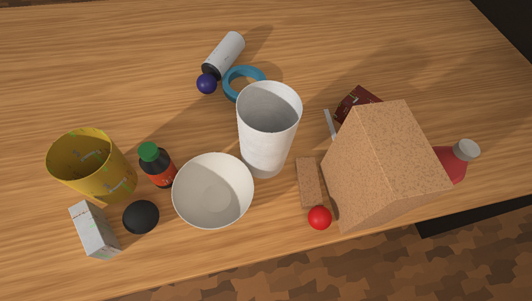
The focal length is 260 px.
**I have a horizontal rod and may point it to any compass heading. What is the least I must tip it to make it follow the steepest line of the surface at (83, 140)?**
~89°

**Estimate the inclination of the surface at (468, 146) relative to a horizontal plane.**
~0°

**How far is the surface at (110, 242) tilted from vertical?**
~0°

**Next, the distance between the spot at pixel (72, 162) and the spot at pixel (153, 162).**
~14 cm

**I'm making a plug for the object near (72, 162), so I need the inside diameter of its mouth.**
~9 cm

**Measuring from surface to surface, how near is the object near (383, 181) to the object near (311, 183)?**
~1 cm

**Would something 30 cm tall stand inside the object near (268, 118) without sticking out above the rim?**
nope

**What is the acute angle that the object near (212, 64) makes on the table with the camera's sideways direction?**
~66°

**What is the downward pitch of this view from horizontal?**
~61°

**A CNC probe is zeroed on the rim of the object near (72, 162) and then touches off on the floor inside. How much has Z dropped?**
~12 cm

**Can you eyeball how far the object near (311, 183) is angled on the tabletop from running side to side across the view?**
~86°

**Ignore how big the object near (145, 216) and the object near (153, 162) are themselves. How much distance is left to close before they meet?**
~3 cm

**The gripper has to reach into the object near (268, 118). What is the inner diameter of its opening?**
~10 cm

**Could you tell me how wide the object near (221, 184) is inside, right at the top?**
~14 cm

